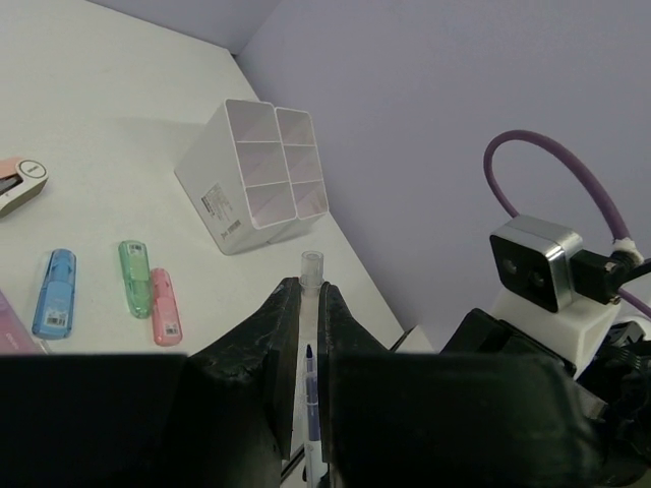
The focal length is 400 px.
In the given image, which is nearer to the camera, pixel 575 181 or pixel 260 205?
pixel 260 205

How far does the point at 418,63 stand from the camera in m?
0.702

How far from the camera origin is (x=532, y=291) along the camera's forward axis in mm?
205

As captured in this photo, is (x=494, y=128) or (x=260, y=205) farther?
(x=494, y=128)

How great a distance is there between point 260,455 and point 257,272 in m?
0.493

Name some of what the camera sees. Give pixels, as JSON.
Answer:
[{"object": "containers", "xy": [259, 178]}, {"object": "clear pen cap", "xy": [310, 266]}]

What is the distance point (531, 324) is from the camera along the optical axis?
20.9 centimetres

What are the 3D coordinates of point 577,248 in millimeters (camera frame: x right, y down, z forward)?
(121, 0, 190)

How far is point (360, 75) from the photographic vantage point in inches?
29.78

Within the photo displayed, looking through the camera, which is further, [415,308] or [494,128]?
[415,308]

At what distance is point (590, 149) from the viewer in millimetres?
601

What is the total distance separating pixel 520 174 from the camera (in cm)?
65.6

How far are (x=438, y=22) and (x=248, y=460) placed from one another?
30.24 inches

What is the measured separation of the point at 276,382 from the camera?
69mm

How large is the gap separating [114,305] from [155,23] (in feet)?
1.818

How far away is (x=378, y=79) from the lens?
741mm

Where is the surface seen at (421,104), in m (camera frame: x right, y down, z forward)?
(0.171, -0.256, 0.711)

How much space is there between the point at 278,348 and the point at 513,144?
67.8 cm
